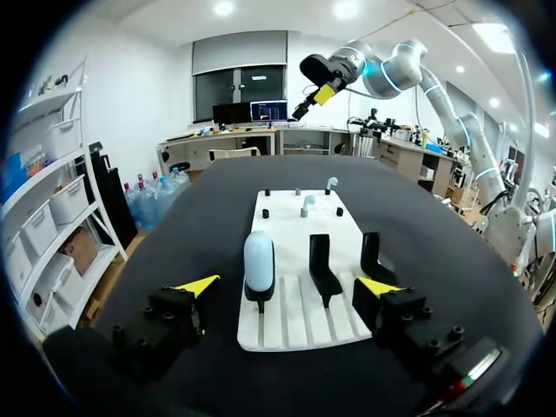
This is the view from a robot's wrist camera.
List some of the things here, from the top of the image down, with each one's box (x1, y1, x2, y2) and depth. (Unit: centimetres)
- computer monitor: [250, 100, 288, 122], 235.0 cm
- computer monitor: [213, 103, 251, 124], 230.8 cm
- wooden desk: [156, 129, 276, 175], 199.4 cm
- wooden desk: [373, 138, 455, 196], 151.9 cm
- white plastic board: [237, 189, 372, 352], 14.1 cm
- light blue hook: [301, 195, 315, 217], 28.1 cm

